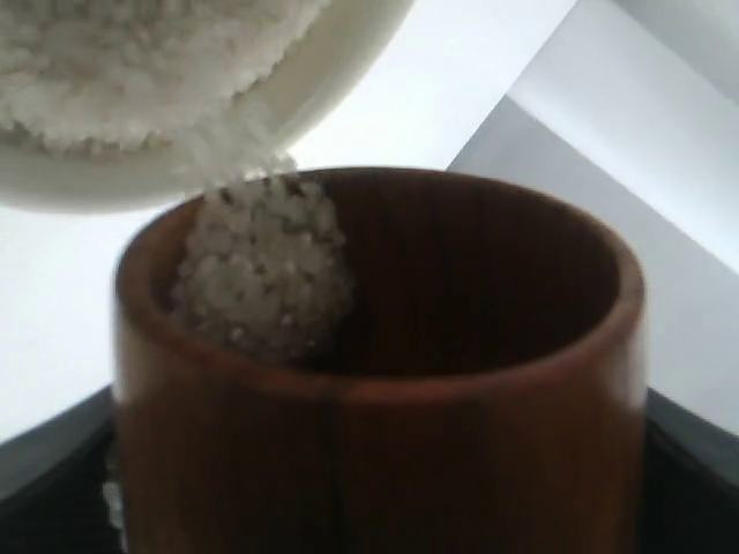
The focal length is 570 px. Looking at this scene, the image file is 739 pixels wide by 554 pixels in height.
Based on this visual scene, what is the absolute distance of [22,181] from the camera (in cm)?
11.3

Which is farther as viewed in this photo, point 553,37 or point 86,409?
point 553,37

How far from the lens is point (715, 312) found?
0.367m

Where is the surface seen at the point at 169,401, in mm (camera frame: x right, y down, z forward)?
(-24, 17, 68)

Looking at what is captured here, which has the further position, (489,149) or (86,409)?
(489,149)

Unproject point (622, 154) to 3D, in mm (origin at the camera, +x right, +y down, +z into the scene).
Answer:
(160, -63, 361)

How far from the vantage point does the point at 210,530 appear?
0.225 ft

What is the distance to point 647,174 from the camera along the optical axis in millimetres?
355

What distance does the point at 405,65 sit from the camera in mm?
264

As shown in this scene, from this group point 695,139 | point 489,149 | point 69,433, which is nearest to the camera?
point 69,433

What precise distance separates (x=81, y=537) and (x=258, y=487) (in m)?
0.035

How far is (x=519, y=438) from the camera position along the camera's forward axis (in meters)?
0.064

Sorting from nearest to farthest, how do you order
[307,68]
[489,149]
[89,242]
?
1. [307,68]
2. [89,242]
3. [489,149]

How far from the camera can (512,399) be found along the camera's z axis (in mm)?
62

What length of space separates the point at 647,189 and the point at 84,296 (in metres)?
0.319

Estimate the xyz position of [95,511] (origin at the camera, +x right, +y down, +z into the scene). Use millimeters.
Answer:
(-39, 37, 82)

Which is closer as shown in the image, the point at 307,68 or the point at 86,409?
the point at 86,409

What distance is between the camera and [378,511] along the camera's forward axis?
0.062 m

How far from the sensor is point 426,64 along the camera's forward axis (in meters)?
0.276

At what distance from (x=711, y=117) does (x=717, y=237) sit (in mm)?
71

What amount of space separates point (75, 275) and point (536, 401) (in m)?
0.193

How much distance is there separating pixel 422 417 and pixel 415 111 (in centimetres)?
26.2
